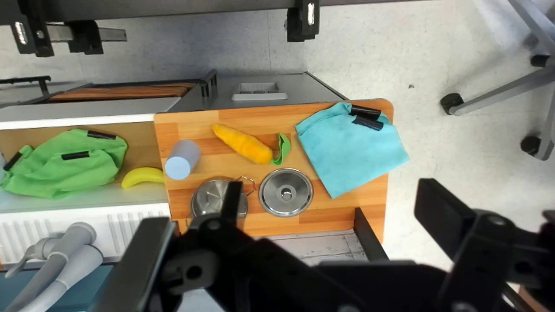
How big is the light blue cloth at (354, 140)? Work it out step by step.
Actual span ≈ 14.2 cm
Edges: (311, 163), (390, 122)
Span in pixels = sqrt((390 - 311)^2 + (163 - 122)^2) = 89 px
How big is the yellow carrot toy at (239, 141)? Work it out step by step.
Actual span ≈ 11.1 cm
Edges: (212, 126), (272, 159)
Span in pixels = sqrt((272 - 212)^2 + (159 - 126)^2) = 68 px
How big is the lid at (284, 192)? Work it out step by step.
Actual span ≈ 9.5 cm
Edges: (259, 196), (312, 188)
Span in pixels = sqrt((312 - 259)^2 + (196 - 188)^2) = 54 px
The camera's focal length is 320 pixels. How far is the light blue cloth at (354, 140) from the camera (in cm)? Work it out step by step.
Depth = focal length * actual span / span in pixels = 320 * 14.2 / 89 = 51.1 cm
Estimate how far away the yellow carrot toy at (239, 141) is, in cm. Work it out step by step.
Depth = focal length * actual span / span in pixels = 320 * 11.1 / 68 = 52.2 cm
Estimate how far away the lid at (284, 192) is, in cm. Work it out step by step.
Depth = focal length * actual span / span in pixels = 320 * 9.5 / 54 = 56.3 cm
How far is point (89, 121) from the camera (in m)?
0.53
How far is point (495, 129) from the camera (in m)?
1.12
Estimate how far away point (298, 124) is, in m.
0.53
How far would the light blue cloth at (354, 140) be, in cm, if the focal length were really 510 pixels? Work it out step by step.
Depth = focal length * actual span / span in pixels = 510 * 14.2 / 89 = 81.4 cm
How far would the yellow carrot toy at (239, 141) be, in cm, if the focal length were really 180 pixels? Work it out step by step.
Depth = focal length * actual span / span in pixels = 180 * 11.1 / 68 = 29.4 cm
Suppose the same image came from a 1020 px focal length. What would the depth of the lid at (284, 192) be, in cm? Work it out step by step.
Depth = focal length * actual span / span in pixels = 1020 * 9.5 / 54 = 179.4 cm
